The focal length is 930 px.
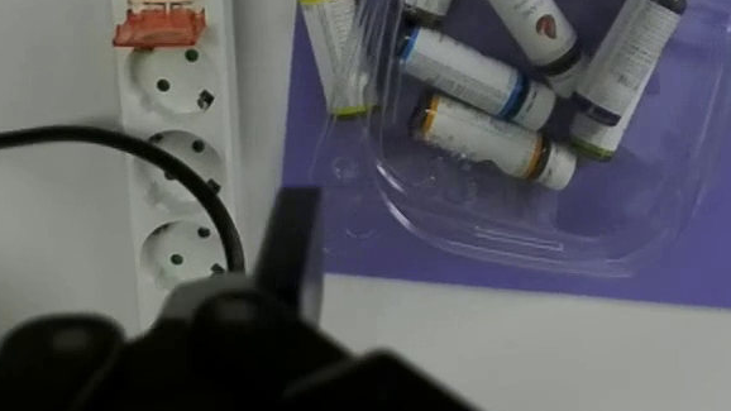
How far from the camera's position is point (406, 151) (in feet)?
1.470

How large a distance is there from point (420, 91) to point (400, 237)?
7.5 cm

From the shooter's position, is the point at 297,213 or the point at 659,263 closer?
the point at 297,213

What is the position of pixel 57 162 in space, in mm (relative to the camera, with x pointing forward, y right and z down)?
(450, -147, -21)

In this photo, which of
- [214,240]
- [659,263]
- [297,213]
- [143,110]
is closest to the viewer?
[297,213]

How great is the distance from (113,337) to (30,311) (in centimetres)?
39.2

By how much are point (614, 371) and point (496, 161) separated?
0.145 meters

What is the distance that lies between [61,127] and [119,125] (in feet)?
0.141

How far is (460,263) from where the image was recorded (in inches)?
18.49

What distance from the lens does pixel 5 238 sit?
0.464m

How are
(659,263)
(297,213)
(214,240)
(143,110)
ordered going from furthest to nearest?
(659,263) > (214,240) > (143,110) > (297,213)

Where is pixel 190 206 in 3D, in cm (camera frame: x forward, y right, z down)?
(43.0, -8.0, 0.0)

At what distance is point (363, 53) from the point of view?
16.13 inches

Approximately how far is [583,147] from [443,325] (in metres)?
0.122

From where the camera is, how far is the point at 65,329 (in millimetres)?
110

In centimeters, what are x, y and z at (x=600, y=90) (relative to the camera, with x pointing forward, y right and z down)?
(39.4, 10.1, -5.0)

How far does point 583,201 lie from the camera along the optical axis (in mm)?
458

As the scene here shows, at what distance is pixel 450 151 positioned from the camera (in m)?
0.435

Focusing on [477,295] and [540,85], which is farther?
[477,295]

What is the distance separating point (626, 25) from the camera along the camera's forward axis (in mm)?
386

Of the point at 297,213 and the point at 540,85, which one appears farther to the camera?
the point at 540,85

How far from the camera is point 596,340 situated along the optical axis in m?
0.488

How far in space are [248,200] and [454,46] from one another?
0.128 metres
